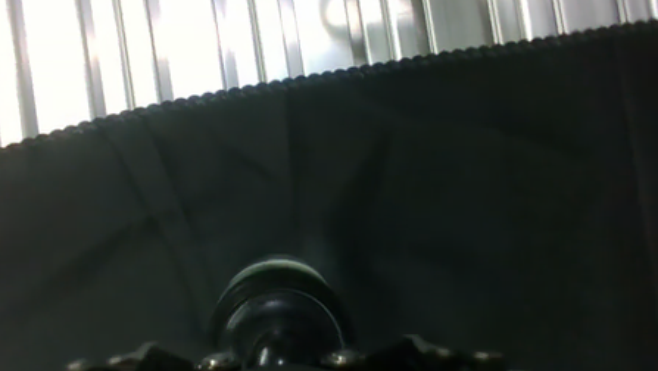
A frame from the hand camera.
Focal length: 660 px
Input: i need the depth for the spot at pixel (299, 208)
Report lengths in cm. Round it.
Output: 39 centimetres from the camera.
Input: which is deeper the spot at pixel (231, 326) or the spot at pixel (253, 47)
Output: It's the spot at pixel (253, 47).
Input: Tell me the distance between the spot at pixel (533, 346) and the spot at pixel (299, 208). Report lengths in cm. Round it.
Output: I get 16 centimetres.
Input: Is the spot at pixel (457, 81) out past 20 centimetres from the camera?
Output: yep
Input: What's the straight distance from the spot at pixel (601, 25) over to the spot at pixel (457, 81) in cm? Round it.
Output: Approximately 9 centimetres.
